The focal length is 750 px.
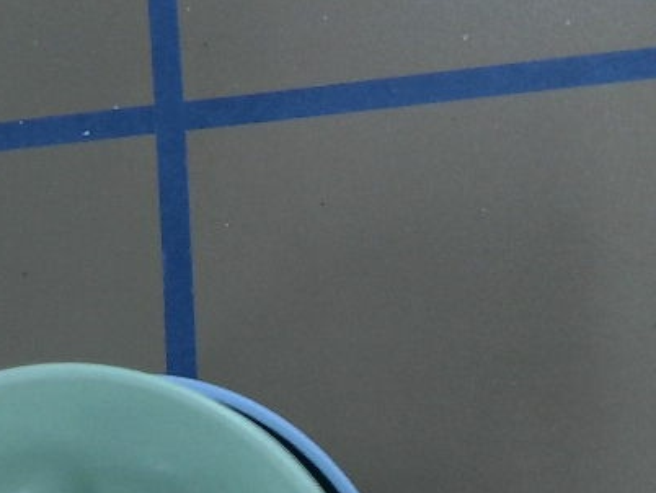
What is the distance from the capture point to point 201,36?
0.835ft

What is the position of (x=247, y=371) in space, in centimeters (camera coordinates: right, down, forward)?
(-2.5, 3.9, 23.6)

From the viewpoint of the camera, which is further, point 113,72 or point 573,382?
point 113,72

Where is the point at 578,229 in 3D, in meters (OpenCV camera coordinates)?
(0.077, -0.005, 0.232)

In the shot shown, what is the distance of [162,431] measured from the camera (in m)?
0.190

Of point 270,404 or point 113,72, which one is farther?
point 113,72

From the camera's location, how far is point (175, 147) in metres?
0.249

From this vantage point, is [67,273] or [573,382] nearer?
[573,382]

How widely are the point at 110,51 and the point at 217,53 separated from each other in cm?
3.7

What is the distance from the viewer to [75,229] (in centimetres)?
24.9

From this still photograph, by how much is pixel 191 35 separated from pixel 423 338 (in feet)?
0.415

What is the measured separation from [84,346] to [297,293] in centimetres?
7.2

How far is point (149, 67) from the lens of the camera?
255 millimetres

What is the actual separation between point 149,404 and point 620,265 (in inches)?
5.68

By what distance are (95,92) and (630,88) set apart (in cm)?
17.3

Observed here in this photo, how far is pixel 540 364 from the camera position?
0.227m

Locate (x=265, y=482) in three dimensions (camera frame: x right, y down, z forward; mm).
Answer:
(-16, 61, 191)

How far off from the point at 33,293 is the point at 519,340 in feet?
0.515

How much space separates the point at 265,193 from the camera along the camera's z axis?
244mm

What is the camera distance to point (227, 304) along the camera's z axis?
0.786 feet

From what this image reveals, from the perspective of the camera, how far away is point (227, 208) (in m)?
0.245
